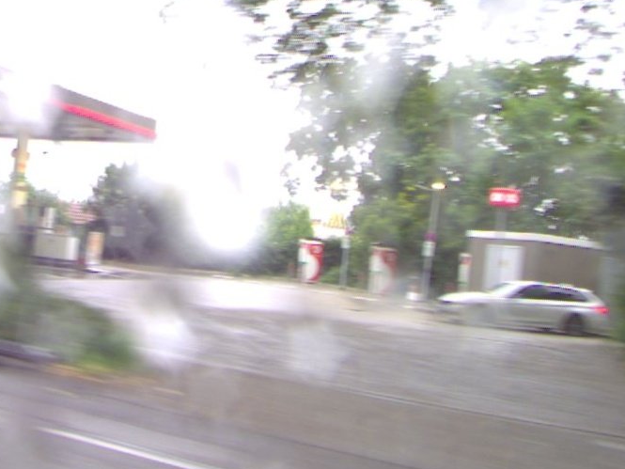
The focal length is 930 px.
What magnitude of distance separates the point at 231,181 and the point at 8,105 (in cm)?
3462

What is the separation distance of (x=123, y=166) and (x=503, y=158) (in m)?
17.6

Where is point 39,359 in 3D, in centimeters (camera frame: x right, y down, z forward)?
(-266, 119, 880)

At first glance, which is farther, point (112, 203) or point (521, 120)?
point (112, 203)

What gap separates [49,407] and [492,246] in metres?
29.2

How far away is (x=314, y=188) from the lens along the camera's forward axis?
59.6m

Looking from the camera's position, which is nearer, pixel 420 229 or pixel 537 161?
pixel 537 161

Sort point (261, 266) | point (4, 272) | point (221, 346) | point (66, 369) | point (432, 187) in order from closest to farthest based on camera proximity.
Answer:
point (66, 369) < point (4, 272) < point (221, 346) < point (432, 187) < point (261, 266)

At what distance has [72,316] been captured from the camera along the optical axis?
33.6 feet

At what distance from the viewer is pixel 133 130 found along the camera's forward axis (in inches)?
1278

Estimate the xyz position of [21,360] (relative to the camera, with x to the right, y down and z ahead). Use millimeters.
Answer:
(-2862, 1211, 8861)

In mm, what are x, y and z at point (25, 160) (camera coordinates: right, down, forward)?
(-10285, -2632, 32470)

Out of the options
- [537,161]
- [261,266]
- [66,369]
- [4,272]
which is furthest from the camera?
[261,266]

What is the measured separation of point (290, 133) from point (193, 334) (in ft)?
123

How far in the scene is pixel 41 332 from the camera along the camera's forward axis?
989 centimetres

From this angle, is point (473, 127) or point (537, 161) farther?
point (473, 127)

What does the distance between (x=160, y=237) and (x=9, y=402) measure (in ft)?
135

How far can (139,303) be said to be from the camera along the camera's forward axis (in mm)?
21611

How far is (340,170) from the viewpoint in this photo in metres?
61.1

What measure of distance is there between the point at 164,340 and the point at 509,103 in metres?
28.2

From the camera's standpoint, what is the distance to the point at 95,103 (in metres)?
30.1

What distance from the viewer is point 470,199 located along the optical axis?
4038 cm

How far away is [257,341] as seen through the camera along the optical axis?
16456mm
